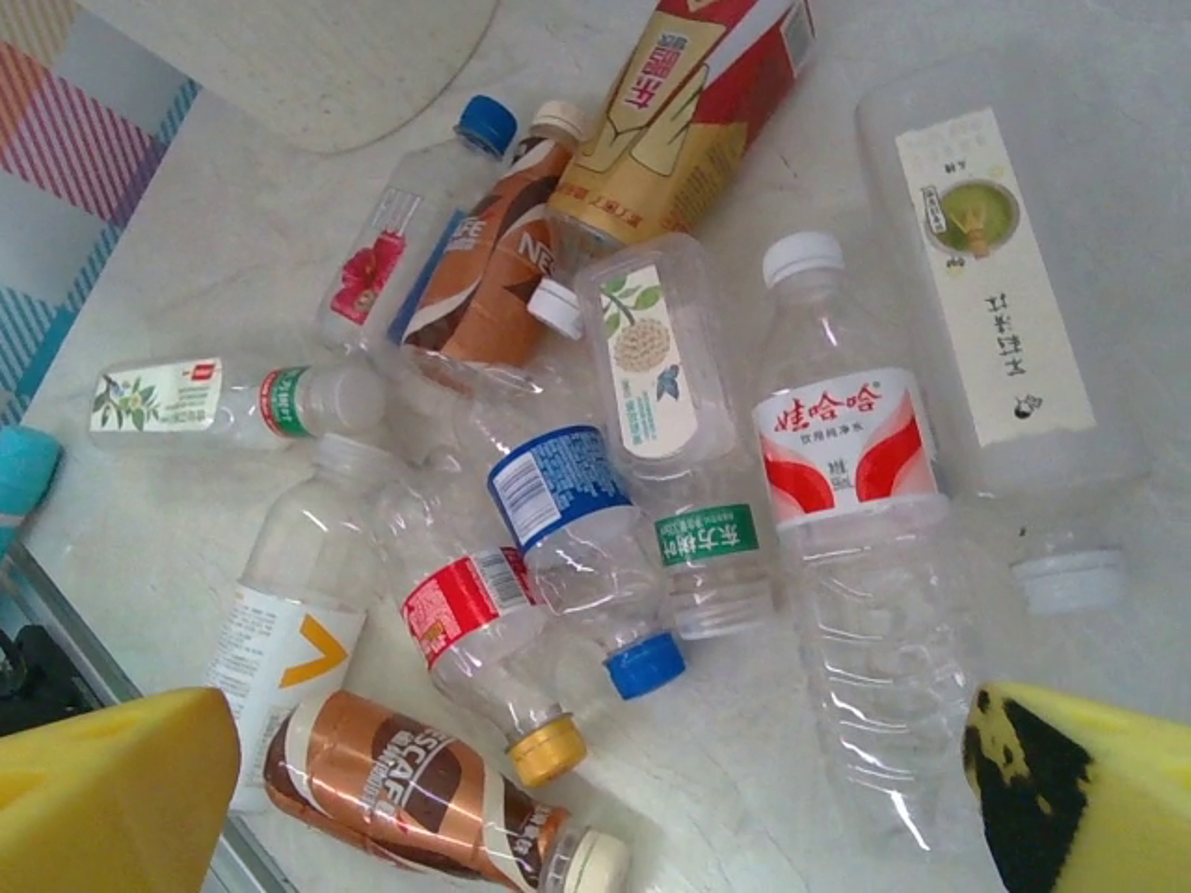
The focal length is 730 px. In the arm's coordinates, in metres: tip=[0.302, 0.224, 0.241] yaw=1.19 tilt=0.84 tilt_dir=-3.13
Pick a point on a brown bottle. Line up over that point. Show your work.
Brown bottle: pixel (369, 776)
Going straight down, the gripper lands at: (814, 692)
Gap right in the picture ≈ -0.183 m
Gap up in the picture ≈ -0.033 m
Picture right, in the arm's axes = (cos(yaw), sin(yaw)) = (cos(1.19), sin(1.19)) = (0.372, 0.928)
Picture up, in the arm's axes = (-sin(yaw), cos(yaw)) = (-0.928, 0.372)
Move = gap right × picture right + gap up × picture up = -0.183 × (0.372, 0.928) + (-0.033) × (-0.928, 0.372) = (-0.037, -0.182) m
Goal = tip + move = (0.302, 0.224) + (-0.037, -0.182) = (0.265, 0.042) m
Distance to move = √((-0.037)² + (-0.182)²) = 0.186 m
Lined up before moving (within 0.02 m)? 0.186 ≥ 0.02, so no
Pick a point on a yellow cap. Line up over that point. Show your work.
Yellow cap: pixel (551, 752)
Going straight down, the gripper lands at: (814, 692)
Gap right in the picture ≈ -0.104 m
Gap up in the picture ≈ -0.022 m
Picture right, in the arm's axes = (cos(yaw), sin(yaw)) = (cos(1.19), sin(1.19)) = (0.372, 0.928)
Picture up, in the arm's axes = (-sin(yaw), cos(yaw)) = (-0.928, 0.372)
Move = gap right × picture right + gap up × picture up = -0.104 × (0.372, 0.928) + (-0.022) × (-0.928, 0.372) = (-0.018, -0.105) m
Goal = tip + move = (0.302, 0.224) + (-0.018, -0.105) = (0.284, 0.119) m
Distance to move = √((-0.018)² + (-0.105)²) = 0.107 m
Lined up before moving (within 0.02 m)? 0.107 ≥ 0.02, so no
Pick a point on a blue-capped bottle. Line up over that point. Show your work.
Blue-capped bottle: pixel (572, 519)
Going straight down, the gripper lands at: (814, 692)
Gap right in the picture ≈ -0.086 m
Gap up in the picture ≈ 0.068 m
Picture right, in the arm's axes = (cos(yaw), sin(yaw)) = (cos(1.19), sin(1.19)) = (0.372, 0.928)
Picture up, in the arm's axes = (-sin(yaw), cos(yaw)) = (-0.928, 0.372)
Move = gap right × picture right + gap up × picture up = -0.086 × (0.372, 0.928) + 0.068 × (-0.928, 0.372) = (-0.095, -0.055) m
Goal = tip + move = (0.302, 0.224) + (-0.095, -0.055) = (0.207, 0.169) m
Distance to move = √((-0.095)² + (-0.055)²) = 0.110 m
Lined up before moving (within 0.02 m)? 0.110 ≥ 0.02, so no
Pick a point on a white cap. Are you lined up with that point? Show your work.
White cap: pixel (1072, 581)
Going straight down, the gripper lands at: (814, 692)
Gap right in the picture ≈ 0.085 m
Gap up in the picture ≈ 0.033 m
Picture right, in the arm's axes = (cos(yaw), sin(yaw)) = (cos(1.19), sin(1.19)) = (0.372, 0.928)
Picture up, in the arm's axes = (-sin(yaw), cos(yaw)) = (-0.928, 0.372)
Move = gap right × picture right + gap up × picture up = 0.085 × (0.372, 0.928) + 0.033 × (-0.928, 0.372) = (0.001, 0.091) m
Goal = tip + move = (0.302, 0.224) + (0.001, 0.091) = (0.303, 0.315) m
Distance to move = √(0.001² + 0.091²) = 0.091 m
Lined up (within 0.02 m)? 0.091 ≥ 0.02, so no
